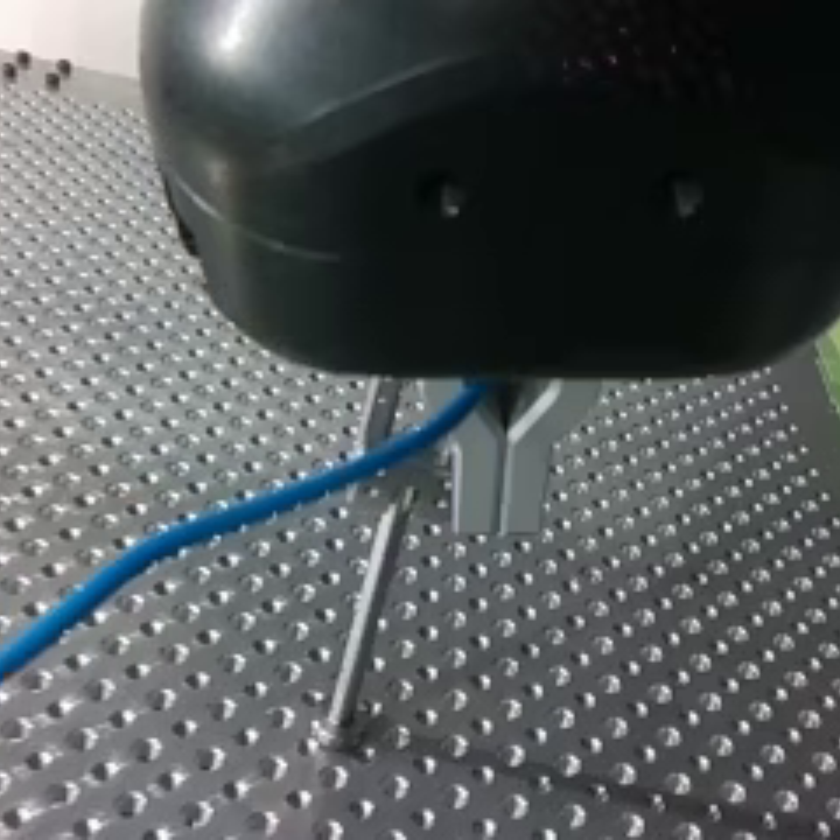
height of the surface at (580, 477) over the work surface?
Its height is 0.0 cm.
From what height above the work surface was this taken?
It's 28.8 cm up.
